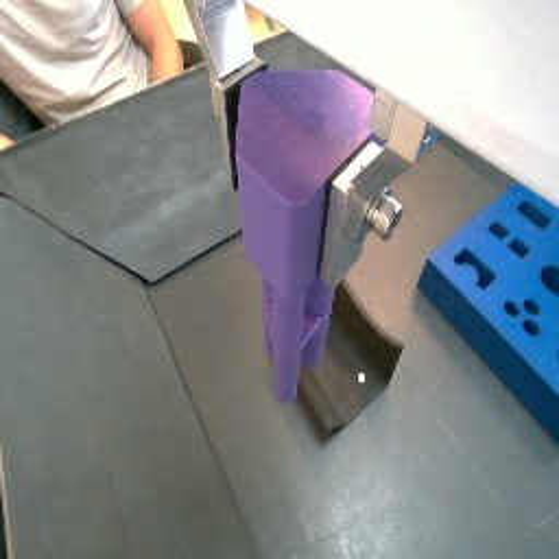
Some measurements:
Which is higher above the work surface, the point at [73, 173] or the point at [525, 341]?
The point at [73, 173].

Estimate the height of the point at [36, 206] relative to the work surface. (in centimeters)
10.2 cm.

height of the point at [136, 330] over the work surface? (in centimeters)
3.8 cm.

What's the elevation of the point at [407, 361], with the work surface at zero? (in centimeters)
0.0 cm.

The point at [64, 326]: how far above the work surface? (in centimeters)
9.9 cm.

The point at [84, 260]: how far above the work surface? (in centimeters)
6.6 cm.

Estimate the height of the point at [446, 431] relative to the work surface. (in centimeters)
0.0 cm.

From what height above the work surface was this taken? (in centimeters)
41.5 cm.

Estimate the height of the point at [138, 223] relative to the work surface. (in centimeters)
5.4 cm.

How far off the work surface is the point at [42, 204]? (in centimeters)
10.1 cm.

